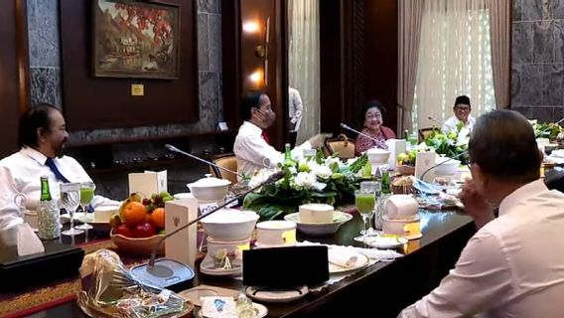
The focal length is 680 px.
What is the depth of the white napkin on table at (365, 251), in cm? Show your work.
Edges: (297, 244), (403, 255)
Physical span ≈ 33.6 cm
Span in the image = √((403 - 297)² + (255 - 244)²) = 107 px
Distance from the camera = focal length × physical span / span in the image = 680 × 33.6 / 107 = 213.5 cm
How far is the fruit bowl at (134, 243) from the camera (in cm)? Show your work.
Edges: (111, 240), (164, 245)
Physical span ≈ 17.0 cm
Span in the image = √((164 - 111)² + (245 - 240)²) = 53 px
Distance from the camera = focal length × physical span / span in the image = 680 × 17.0 / 53 = 218.1 cm
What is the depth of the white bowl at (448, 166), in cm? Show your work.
Edges: (433, 170), (458, 170)
Physical span ≈ 13.6 cm
Span in the image = 458 - 433 = 25 px
Distance from the camera = focal length × physical span / span in the image = 680 × 13.6 / 25 = 369.9 cm
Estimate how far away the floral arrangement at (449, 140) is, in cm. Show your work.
Edges: (423, 142), (467, 142)
Physical span ≈ 27.7 cm
Span in the image = 467 - 423 = 44 px
Distance from the camera = focal length × physical span / span in the image = 680 × 27.7 / 44 = 428.1 cm
